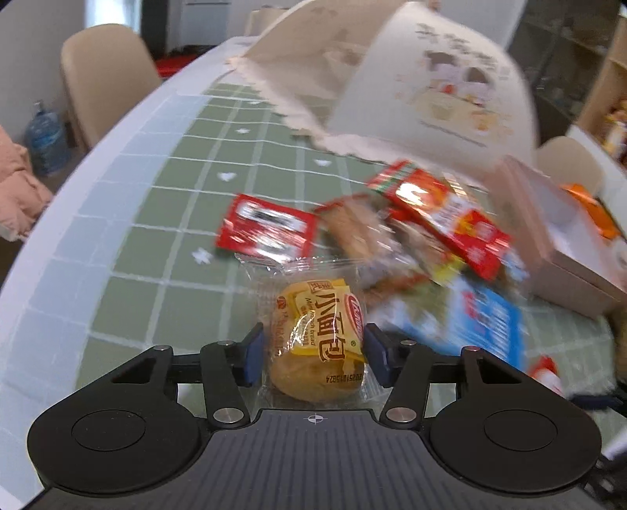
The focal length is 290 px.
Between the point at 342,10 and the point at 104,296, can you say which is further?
the point at 342,10

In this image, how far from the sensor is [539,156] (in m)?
1.00

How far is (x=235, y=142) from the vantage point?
0.31m

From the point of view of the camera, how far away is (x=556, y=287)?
0.25 meters

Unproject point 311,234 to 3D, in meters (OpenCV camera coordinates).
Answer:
(-0.002, -0.020, 0.240)

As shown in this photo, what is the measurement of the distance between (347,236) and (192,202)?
0.456 feet

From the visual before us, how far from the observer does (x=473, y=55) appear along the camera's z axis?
1.053ft

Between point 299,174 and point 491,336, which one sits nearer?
point 491,336

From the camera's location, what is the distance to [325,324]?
13.0 centimetres

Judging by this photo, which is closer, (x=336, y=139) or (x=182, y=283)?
(x=182, y=283)

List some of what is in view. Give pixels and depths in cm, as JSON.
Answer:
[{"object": "bread roll", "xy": [319, 345], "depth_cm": 12.4}]

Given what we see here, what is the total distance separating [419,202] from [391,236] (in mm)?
48

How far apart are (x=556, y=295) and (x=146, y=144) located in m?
0.52

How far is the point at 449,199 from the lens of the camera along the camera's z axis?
0.846ft

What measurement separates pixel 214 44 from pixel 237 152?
356.1cm

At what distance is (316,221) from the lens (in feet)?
0.83

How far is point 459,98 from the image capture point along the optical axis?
33.9cm

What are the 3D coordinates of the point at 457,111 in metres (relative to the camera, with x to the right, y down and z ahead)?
(0.205, -0.212, 0.345)
